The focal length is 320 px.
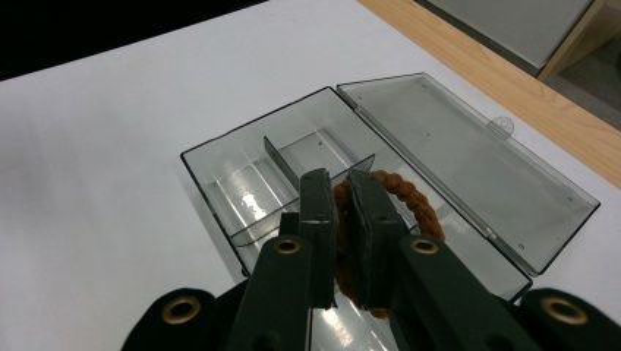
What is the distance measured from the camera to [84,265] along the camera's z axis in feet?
0.685

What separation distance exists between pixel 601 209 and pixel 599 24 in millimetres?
1285

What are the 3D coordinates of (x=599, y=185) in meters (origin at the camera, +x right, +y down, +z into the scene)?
(0.229, 0.008, 0.249)

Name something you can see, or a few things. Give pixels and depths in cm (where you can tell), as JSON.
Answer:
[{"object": "brown braided ring", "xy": [409, 193]}, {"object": "lid", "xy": [469, 154], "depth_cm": 26.2}, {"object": "box", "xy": [242, 176], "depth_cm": 24.8}]

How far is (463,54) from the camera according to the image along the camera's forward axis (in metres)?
0.376

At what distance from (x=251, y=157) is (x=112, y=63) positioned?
0.204 m

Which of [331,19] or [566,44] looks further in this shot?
[566,44]

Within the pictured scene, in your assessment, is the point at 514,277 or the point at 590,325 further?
the point at 514,277

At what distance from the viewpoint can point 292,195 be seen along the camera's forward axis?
0.240 metres

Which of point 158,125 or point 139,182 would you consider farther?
point 158,125

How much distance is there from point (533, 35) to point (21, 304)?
1517 mm

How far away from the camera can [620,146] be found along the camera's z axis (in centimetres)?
29.9

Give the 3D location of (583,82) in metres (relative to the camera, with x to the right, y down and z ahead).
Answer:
(1.097, -0.372, 1.267)

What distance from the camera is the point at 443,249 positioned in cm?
6.9

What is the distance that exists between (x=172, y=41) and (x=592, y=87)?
1572mm

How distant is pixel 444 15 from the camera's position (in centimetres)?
141.4

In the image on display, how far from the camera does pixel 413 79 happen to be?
31.4 centimetres

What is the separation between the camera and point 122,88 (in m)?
0.305
